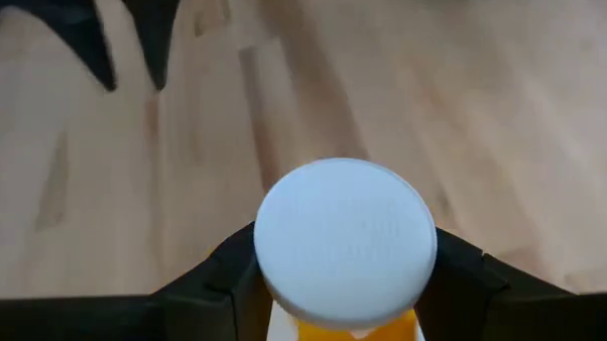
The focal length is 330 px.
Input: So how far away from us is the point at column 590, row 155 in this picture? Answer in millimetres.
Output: 225 mm
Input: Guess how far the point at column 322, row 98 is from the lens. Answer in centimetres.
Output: 29 cm
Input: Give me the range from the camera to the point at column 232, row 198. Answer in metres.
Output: 0.27 m
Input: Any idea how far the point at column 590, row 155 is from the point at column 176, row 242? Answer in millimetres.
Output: 312 mm
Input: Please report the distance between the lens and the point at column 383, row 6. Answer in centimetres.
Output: 32 cm
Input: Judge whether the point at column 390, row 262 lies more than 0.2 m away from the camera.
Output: no
